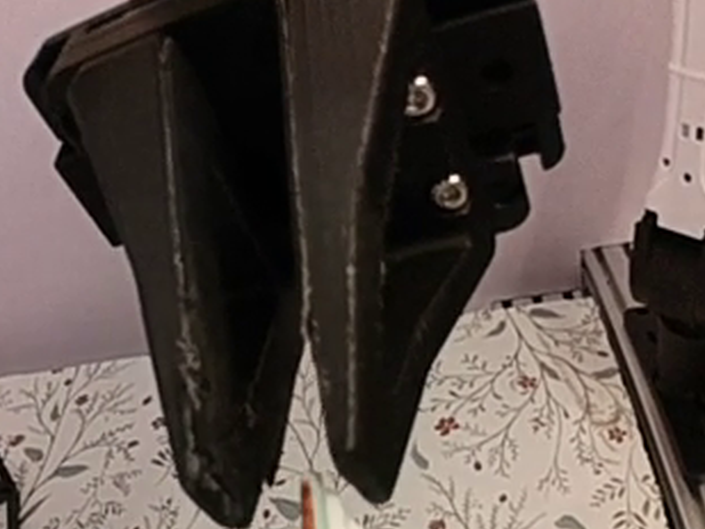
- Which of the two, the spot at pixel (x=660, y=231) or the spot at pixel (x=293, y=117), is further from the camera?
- the spot at pixel (x=660, y=231)
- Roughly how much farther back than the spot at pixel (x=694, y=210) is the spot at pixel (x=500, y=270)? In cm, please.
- 31.4 cm
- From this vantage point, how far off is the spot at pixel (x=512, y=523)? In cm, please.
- 48.6 cm
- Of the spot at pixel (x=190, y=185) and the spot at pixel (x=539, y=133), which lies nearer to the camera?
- the spot at pixel (x=190, y=185)
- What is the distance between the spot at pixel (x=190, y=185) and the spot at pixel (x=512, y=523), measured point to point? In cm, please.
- 43.5 cm
